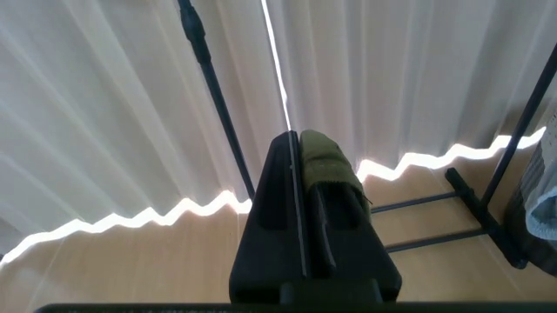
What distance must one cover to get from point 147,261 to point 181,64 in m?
0.817

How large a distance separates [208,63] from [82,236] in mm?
1252

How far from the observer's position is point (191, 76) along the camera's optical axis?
2.877 feet

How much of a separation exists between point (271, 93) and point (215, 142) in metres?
0.282

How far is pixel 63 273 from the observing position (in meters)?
1.212

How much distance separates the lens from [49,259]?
127.7 cm

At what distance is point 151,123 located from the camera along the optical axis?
3.220 feet

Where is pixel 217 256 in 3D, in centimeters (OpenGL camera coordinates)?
(-22.6, -39.9, -113.0)

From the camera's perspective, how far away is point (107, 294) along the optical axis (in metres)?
1.110

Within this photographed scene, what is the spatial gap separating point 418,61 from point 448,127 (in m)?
0.302

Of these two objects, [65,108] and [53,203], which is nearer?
[65,108]

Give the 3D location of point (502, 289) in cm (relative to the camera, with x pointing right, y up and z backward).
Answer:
(66.7, -39.1, -82.5)

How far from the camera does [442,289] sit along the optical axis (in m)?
0.861

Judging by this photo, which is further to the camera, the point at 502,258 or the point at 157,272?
the point at 157,272

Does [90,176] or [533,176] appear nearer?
[533,176]

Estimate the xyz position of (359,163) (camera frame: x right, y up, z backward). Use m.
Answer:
(0.332, -0.026, -1.122)

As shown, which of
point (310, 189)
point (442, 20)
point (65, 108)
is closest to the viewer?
point (310, 189)

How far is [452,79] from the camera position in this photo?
34.77 inches

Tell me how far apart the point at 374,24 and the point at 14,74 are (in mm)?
1052

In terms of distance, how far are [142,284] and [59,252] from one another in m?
0.500

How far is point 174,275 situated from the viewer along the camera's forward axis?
1.112m

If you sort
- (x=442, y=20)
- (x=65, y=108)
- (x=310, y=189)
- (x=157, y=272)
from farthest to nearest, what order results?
1. (x=157, y=272)
2. (x=65, y=108)
3. (x=442, y=20)
4. (x=310, y=189)

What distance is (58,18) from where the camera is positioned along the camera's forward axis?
0.772 metres
